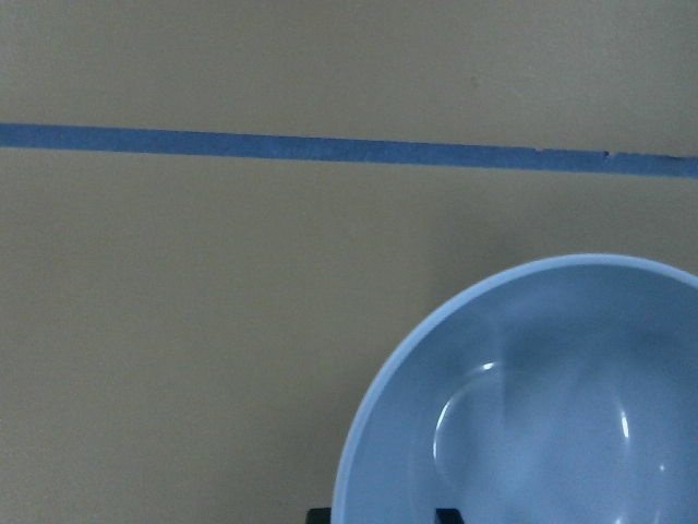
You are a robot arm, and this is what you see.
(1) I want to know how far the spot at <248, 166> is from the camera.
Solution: 20.7 cm
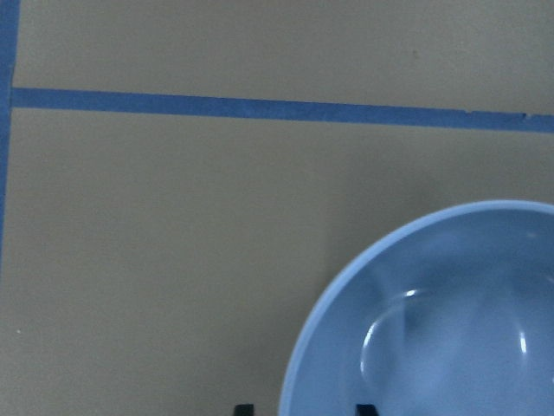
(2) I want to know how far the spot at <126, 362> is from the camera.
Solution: 19.3 cm
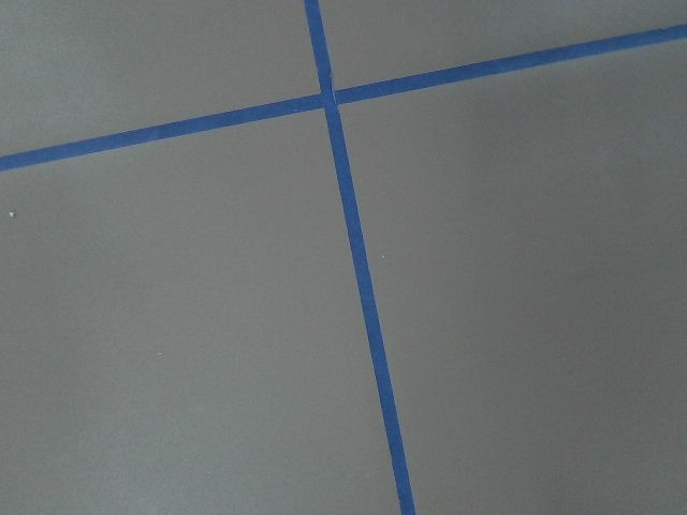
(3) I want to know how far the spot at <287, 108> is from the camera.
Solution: 34.0 cm
